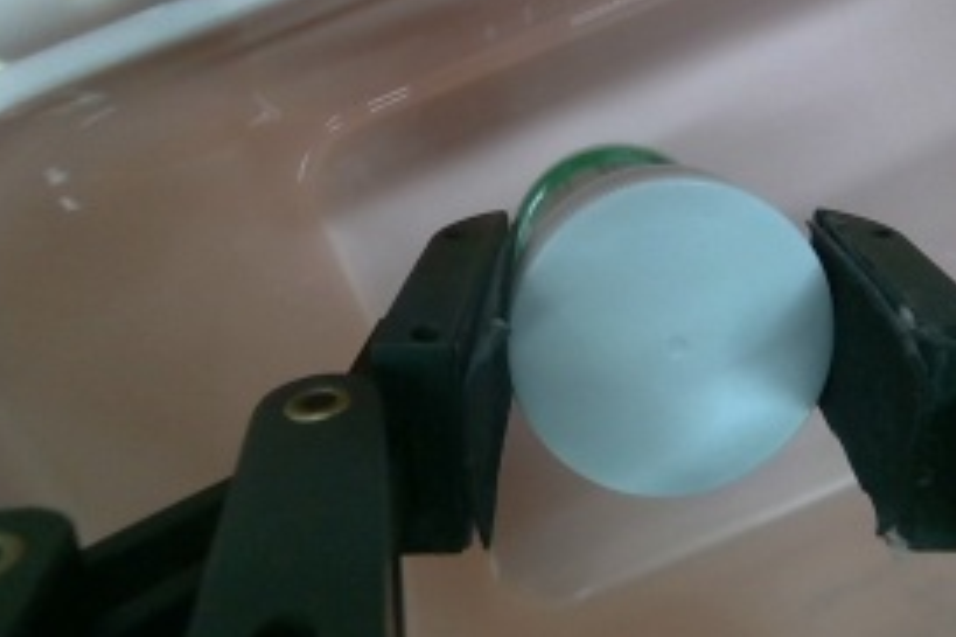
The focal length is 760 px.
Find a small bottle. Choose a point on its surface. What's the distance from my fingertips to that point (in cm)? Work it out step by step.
Where the fingertips would meet: pixel (657, 267), depth ≈ 11.2 cm
Small bottle: pixel (674, 327), depth ≈ 9.1 cm
Forward = object depth - fingertip depth = 9.1 - 11.2 = -2.1 cm
Right of the fingertips ≈ 0.0 cm
Down from the fingertips ≈ 0.6 cm
Distance = √(forward² + right² + down²) = √((-2.1)² + 0.0² + 0.6²) = 2.2 cm
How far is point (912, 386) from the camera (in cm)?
7.5
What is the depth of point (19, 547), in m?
0.054
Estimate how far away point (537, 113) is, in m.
0.190
